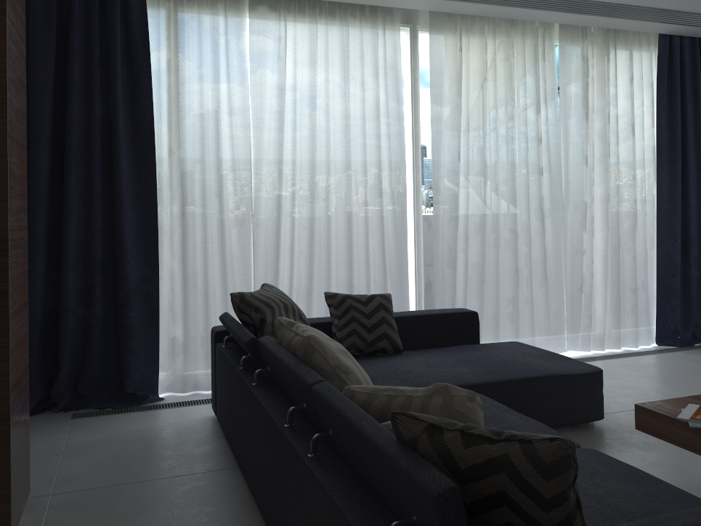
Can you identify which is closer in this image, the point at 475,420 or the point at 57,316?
the point at 475,420

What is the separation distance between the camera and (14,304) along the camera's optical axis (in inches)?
92.2

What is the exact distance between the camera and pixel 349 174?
435cm

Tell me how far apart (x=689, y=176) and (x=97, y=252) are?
15.1 feet

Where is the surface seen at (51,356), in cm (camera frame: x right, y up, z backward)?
(-176, -55, -384)

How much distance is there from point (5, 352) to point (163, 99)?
2188 mm

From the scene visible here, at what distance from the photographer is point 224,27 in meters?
4.04

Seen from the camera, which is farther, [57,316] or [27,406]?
[57,316]

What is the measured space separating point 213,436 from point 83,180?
1.69 metres

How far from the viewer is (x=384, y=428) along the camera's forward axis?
152 cm

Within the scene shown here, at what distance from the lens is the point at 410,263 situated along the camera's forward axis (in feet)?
15.5

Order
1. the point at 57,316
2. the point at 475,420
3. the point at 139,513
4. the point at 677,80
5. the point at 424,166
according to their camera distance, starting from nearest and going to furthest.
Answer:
the point at 475,420, the point at 139,513, the point at 57,316, the point at 424,166, the point at 677,80

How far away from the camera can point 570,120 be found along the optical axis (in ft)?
16.1

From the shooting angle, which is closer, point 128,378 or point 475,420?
point 475,420

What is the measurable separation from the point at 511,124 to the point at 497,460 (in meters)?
3.83

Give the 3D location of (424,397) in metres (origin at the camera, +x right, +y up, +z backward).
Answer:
(0.20, -0.36, -1.76)

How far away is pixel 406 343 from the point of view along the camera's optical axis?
3898 millimetres

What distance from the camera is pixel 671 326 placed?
210 inches

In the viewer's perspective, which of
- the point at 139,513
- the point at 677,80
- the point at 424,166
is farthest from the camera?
the point at 677,80

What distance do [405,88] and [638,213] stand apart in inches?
87.1

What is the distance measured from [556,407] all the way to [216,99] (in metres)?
2.68

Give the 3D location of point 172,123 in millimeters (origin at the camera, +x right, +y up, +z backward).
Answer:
(-1132, 887, -4016)

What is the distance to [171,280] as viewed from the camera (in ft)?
13.4
